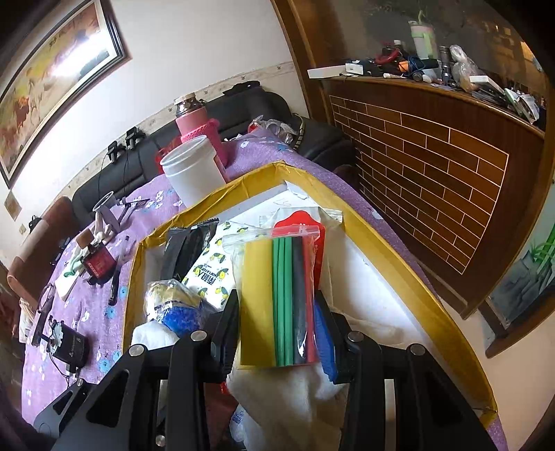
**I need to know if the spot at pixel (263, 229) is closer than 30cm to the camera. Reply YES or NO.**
YES.

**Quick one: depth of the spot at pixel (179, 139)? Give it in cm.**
109.7cm.

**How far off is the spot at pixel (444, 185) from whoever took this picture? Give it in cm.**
52.4cm.

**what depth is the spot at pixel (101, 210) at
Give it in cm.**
37.8cm.

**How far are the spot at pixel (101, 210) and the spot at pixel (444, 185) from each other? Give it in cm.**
99.3cm.

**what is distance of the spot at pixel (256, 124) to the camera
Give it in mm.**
1065mm.

